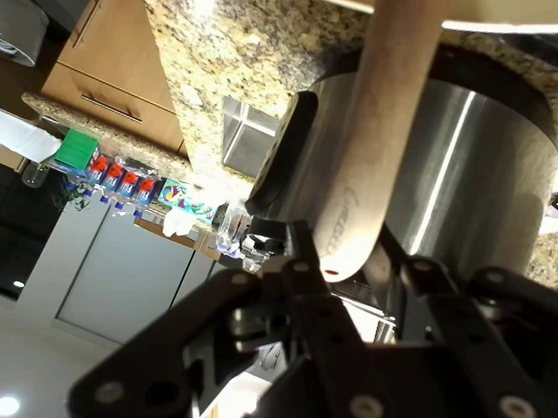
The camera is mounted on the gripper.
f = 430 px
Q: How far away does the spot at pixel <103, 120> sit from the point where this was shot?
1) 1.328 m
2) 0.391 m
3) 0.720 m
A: 1
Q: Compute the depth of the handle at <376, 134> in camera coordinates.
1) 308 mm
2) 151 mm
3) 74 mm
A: 2
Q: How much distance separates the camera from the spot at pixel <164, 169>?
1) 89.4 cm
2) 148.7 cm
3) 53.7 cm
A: 2
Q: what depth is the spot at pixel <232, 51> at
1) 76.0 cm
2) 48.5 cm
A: 2
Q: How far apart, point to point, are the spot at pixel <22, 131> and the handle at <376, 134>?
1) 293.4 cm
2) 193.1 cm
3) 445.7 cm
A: 3
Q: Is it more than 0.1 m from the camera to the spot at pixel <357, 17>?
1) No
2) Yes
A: 2
